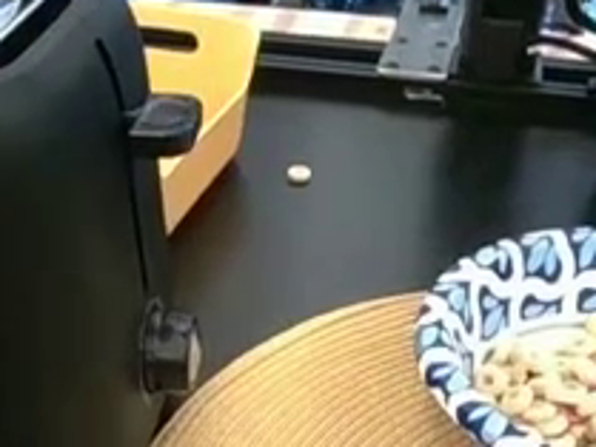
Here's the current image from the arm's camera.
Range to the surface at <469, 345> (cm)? Looking through the camera, the surface at <469, 345> is about 40 centimetres away.
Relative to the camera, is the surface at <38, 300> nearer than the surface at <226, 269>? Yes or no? yes
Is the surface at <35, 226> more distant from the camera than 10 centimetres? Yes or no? yes
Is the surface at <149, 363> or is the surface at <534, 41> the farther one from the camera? From the camera's viewpoint, the farther of the surface at <149, 363> and the surface at <534, 41> is the surface at <534, 41>.
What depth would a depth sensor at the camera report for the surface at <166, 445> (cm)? Judging by eye, the surface at <166, 445> is 37 centimetres from the camera.
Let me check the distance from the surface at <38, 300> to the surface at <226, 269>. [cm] A string stretched from the surface at <38, 300> to the surface at <226, 269> would measure 23 centimetres.
